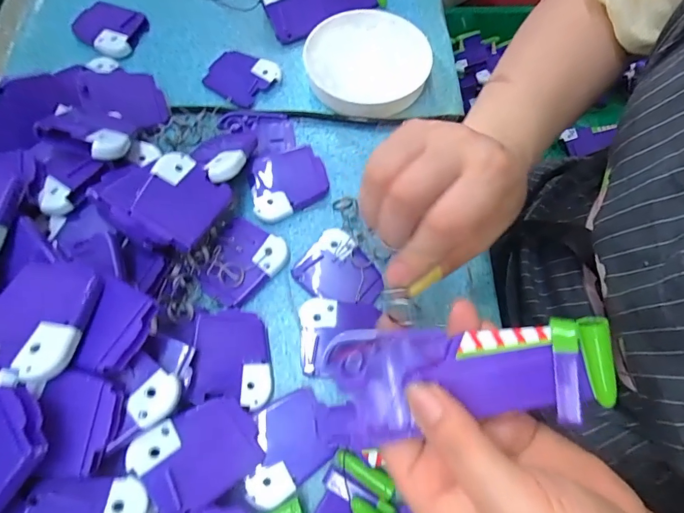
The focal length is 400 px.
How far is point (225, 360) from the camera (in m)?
0.259
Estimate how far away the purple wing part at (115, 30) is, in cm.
37.4
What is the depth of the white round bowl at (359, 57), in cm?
35.1
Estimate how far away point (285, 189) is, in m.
0.307
